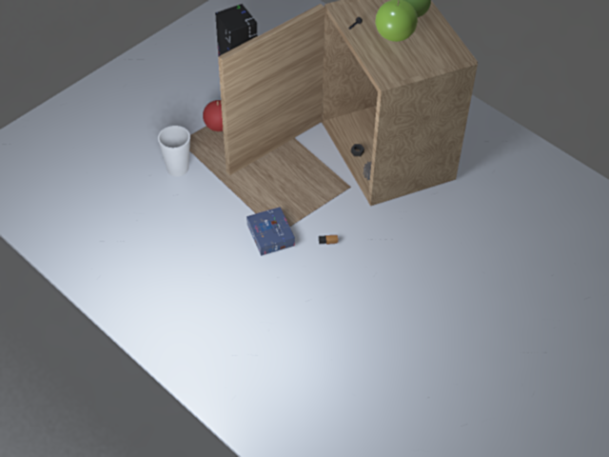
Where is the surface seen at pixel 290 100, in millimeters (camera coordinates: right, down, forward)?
(-29, -271, 2200)

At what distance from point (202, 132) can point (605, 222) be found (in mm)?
890

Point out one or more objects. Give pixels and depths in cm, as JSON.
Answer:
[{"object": "box", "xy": [270, 230], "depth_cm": 210.0}]

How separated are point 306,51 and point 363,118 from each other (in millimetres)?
261

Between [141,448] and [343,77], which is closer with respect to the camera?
[343,77]

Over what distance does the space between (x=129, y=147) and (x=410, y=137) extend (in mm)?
634

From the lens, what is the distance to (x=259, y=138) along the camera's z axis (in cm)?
221.2

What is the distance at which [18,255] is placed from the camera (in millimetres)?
2111

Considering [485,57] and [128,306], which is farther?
[485,57]

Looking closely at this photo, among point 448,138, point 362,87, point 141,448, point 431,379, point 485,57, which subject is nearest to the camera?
point 431,379

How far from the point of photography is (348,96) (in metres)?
2.29

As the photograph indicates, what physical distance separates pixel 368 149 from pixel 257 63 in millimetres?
355

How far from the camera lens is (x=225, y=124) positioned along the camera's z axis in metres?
2.11

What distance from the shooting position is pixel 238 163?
7.278ft

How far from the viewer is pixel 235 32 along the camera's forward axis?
2206 mm

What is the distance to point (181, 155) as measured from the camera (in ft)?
7.13

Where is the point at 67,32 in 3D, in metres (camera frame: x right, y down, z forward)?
(-0.847, -0.698, 3.707)

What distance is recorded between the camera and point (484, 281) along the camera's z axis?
206.5 centimetres
